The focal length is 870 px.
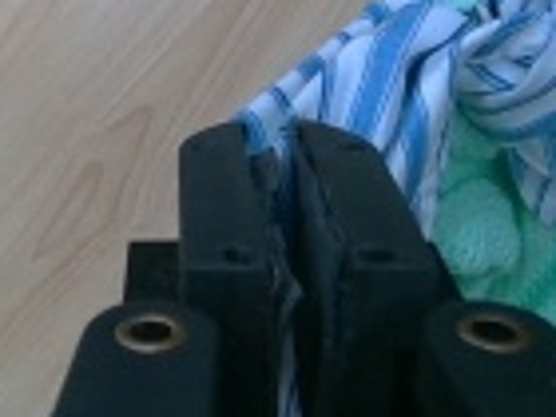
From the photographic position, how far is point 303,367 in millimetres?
89

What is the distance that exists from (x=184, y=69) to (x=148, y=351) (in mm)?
223

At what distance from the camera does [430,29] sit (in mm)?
98

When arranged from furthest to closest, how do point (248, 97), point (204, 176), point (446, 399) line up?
point (248, 97), point (204, 176), point (446, 399)

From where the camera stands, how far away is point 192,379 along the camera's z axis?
0.066 m

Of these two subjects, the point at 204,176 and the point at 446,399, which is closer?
the point at 446,399

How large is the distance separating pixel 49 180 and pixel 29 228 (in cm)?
1.7

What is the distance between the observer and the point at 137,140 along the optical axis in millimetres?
275

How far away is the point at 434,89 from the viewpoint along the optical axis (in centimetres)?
9.6

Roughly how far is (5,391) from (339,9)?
15.9 centimetres

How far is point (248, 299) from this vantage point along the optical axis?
0.251 feet

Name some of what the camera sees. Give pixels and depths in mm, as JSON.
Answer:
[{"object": "knotted striped cloth", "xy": [534, 45], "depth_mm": 105}]

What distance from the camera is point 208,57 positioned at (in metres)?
0.283

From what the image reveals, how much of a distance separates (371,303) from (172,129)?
0.207m

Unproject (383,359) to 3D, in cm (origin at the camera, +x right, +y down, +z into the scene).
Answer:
(0.9, 1.3, 7.8)

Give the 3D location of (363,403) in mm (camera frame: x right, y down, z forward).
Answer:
(7, 17, 79)

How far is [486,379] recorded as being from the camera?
67 millimetres
